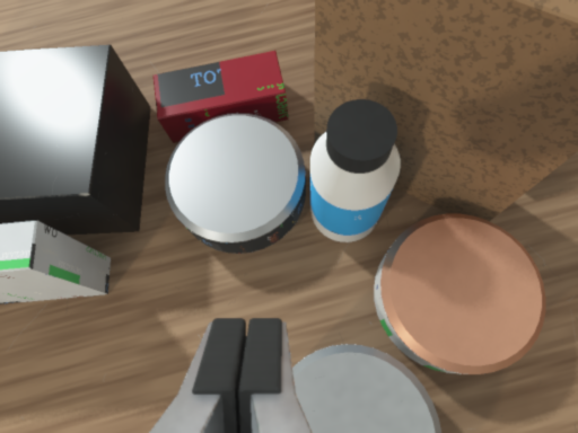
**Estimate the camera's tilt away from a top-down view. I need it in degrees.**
20°

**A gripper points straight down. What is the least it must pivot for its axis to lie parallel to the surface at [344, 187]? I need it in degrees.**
25°

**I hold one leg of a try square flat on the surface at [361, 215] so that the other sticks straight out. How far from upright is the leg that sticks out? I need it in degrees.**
90°

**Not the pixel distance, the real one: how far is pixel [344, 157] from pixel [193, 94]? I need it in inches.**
5.5in

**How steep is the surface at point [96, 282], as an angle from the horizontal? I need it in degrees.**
90°

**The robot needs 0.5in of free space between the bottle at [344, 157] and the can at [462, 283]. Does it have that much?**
yes

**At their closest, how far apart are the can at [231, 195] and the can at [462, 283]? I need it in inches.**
2.3in

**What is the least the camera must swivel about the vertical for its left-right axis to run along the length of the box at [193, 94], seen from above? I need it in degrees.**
11°

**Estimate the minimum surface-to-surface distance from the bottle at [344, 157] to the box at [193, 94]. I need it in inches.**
2.2in

